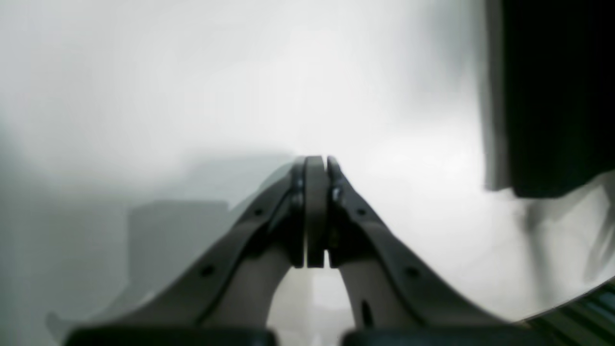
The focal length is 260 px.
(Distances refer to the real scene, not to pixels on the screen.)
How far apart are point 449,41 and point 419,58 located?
18 millimetres

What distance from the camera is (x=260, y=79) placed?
0.122 m

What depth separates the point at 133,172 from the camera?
0.405 ft

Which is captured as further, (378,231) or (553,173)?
(553,173)

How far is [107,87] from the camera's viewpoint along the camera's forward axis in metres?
0.115

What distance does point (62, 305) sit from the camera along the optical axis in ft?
0.431

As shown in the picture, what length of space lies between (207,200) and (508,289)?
0.187 meters

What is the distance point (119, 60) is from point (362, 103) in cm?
11.1

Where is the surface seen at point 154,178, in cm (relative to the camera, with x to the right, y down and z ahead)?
(-7.6, 0.1, 12.5)

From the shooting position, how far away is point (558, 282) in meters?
0.166

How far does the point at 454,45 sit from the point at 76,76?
0.177m

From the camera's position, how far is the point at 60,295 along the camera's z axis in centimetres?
13.0

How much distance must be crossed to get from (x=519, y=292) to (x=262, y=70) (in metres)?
0.202

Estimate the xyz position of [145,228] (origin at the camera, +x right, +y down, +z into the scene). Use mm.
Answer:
(-83, 26, 129)

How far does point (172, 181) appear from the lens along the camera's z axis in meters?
0.126

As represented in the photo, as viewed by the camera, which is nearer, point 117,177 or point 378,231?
point 378,231

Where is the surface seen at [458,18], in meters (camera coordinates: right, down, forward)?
(0.072, -0.078, 0.127)

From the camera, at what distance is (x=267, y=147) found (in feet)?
0.420

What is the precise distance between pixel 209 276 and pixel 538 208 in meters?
0.184

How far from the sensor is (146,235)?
5.10 inches
